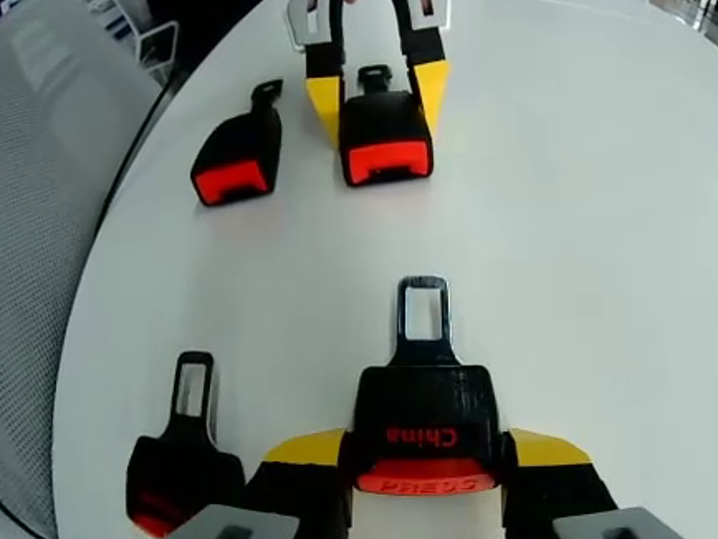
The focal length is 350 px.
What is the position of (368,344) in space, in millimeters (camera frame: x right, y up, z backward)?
(4, -33, -154)

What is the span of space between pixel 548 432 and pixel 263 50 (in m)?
0.467

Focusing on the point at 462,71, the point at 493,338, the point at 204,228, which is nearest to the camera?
the point at 493,338

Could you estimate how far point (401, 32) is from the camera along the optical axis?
0.176m

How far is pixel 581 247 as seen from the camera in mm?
163

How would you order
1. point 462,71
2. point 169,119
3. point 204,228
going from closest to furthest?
1. point 204,228
2. point 462,71
3. point 169,119

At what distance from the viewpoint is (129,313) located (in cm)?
18.2

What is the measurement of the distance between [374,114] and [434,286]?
0.108 meters

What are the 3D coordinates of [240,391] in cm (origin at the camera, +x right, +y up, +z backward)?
(-5.6, -5.5, -14.9)

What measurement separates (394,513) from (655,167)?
280 millimetres

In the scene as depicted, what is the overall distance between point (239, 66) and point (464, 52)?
0.828ft

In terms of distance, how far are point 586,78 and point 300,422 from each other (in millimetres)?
365

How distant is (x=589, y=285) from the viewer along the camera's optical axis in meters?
0.152

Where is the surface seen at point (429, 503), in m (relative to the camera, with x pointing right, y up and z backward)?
(0.024, -0.091, -0.113)

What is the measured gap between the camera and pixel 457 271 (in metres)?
0.168

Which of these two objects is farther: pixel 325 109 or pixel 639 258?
pixel 325 109

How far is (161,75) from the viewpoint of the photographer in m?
1.342

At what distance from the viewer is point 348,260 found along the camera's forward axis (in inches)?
7.09

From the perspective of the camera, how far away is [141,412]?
148 mm

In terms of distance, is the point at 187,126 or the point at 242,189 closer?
the point at 242,189

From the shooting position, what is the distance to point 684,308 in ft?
0.431

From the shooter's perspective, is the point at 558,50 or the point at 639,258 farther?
the point at 558,50

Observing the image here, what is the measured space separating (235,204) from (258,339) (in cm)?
9.7
